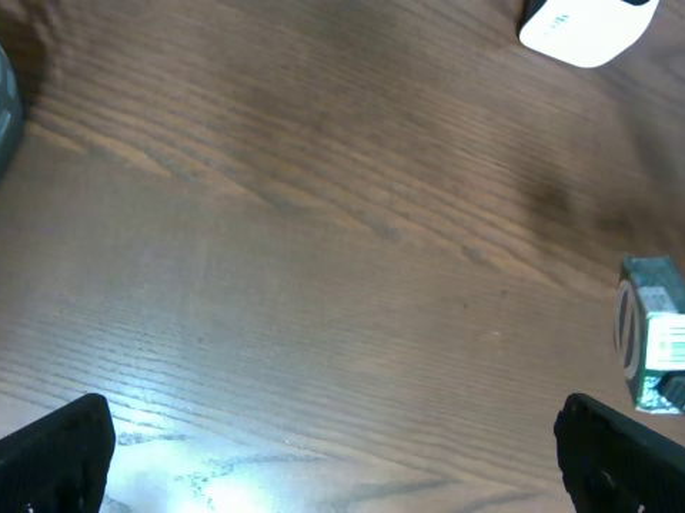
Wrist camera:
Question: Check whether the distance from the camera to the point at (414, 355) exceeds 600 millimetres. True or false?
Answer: False

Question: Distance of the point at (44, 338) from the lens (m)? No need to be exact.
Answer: 0.32 metres

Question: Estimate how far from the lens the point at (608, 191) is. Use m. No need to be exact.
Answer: 0.43 metres

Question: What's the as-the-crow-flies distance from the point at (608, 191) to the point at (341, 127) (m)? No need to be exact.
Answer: 0.26 metres

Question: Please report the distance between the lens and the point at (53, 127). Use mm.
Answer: 321 millimetres

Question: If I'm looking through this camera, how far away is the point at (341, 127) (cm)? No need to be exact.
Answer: 37 centimetres

